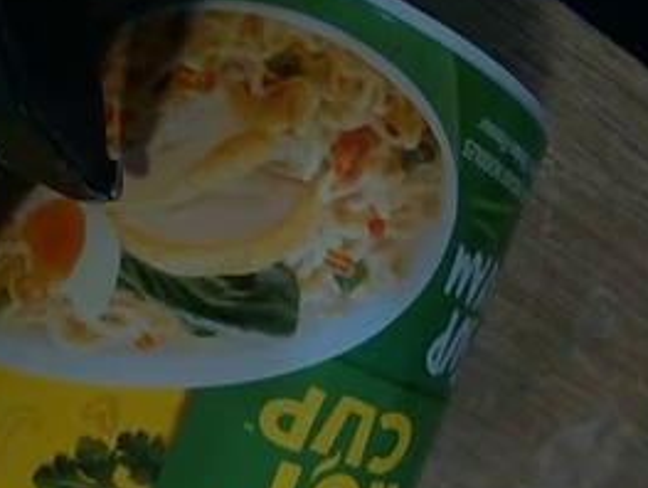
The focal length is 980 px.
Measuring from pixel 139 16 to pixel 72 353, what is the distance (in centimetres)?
5.0

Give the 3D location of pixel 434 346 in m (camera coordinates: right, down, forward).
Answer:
(0.016, 0.015, 0.145)

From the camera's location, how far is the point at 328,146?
0.136 meters

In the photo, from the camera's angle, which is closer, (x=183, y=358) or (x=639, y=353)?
(x=183, y=358)

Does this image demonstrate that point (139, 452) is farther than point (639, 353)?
No

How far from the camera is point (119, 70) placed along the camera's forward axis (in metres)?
0.140

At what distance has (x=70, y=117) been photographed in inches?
3.71

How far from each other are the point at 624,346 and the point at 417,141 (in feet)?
0.392

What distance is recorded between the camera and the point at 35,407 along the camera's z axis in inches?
5.14

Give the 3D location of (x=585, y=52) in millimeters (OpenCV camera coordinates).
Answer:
(57, -42, 218)

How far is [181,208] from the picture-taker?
134 millimetres

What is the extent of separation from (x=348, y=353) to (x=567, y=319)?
11.0 cm

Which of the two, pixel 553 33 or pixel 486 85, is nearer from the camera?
pixel 486 85

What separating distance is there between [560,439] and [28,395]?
0.148 m

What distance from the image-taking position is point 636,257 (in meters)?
0.230

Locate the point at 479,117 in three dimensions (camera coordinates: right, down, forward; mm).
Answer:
(22, -18, 143)

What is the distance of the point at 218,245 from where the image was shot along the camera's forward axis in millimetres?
133

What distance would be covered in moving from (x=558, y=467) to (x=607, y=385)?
0.024 meters

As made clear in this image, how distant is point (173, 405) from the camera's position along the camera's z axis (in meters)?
0.130

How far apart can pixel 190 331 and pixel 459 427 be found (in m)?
0.117

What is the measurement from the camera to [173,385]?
13.0 cm
